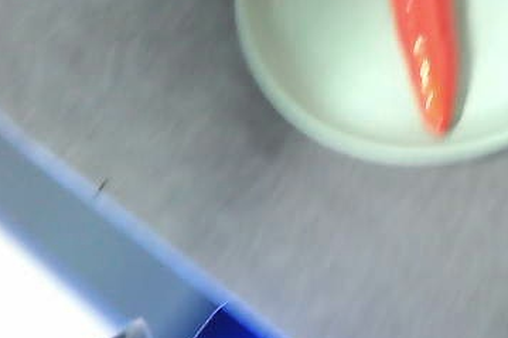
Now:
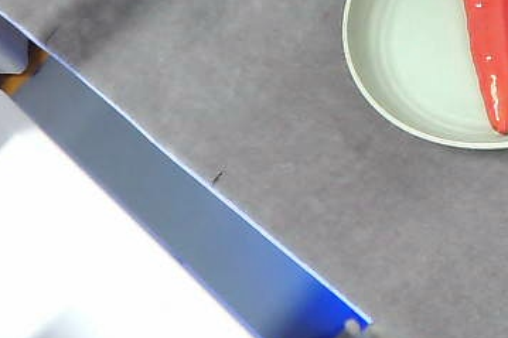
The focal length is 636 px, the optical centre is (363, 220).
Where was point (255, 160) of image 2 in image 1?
[150, 164]
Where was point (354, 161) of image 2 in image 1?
[268, 165]
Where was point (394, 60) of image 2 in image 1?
[309, 36]
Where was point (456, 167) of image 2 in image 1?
[388, 172]
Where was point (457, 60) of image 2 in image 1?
[385, 36]
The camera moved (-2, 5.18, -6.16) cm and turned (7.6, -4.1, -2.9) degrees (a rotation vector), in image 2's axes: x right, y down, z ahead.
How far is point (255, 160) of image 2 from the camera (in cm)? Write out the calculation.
Match in image 1: (150, 164)
Lens distortion: small
Corrected for the turn = (150, 164) rotated by (-7.6, 4.1, 2.9) degrees = (201, 240)
Parallax in y = 240 − 160 = 80 px
Pixels from centre = 240 − 220 = 20 px
Depth = (focal length × move down − pixels from centre × move ahead) ÷ parallax = (636 × 5.18 − 20 × (-6.16)) ÷ 80 = (3294.48 − (-123.2)) ÷ 80 = 3417.68 ÷ 80 = 42.7 cm
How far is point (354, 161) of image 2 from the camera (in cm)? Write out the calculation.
Match in image 1: (268, 165)
Lens distortion: small
Corrected for the turn = (268, 165) rotated by (-7.6, 4.1, 2.9) degrees = (315, 246)
Parallax in y = 246 − 161 = 85 px
Pixels from centre = 246 − 220 = 26 px
Depth = (focal length × move down − pixels from centre × move ahead) ÷ parallax = (636 × 5.18 − 26 × (-6.16)) ÷ 85 = (3294.48 − (-160.16)) ÷ 85 = 3454.64 ÷ 85 = 40.6 cm
